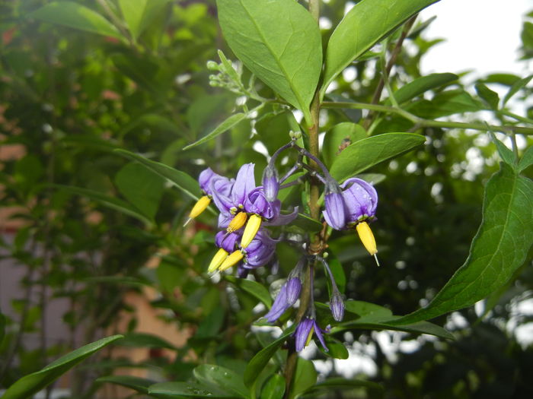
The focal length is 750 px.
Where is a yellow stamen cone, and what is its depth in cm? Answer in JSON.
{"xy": [368, 239], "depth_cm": 15.2}
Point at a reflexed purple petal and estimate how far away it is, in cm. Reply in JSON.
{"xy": [243, 184], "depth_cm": 15.6}
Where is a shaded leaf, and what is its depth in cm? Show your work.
Pixel: (372, 153)
Opposite edges: (330, 170), (423, 136)
Apparent span = √((423 - 330)² + (170 - 136)²) = 99 px
Physical span ≈ 2.0 cm
Distance = focal length · physical span / apparent span = 750 · 2.0 / 99 = 15.2 cm
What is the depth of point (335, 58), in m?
0.157
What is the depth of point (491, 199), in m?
0.148
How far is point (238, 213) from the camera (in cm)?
15.6
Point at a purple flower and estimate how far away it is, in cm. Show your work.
Pixel: (350, 204)
Opposite edges: (326, 221), (375, 188)
Apparent span = √((375 - 326)² + (221 - 188)²) = 59 px
Physical span ≈ 1.2 cm
Distance = focal length · physical span / apparent span = 750 · 1.2 / 59 = 15.3 cm
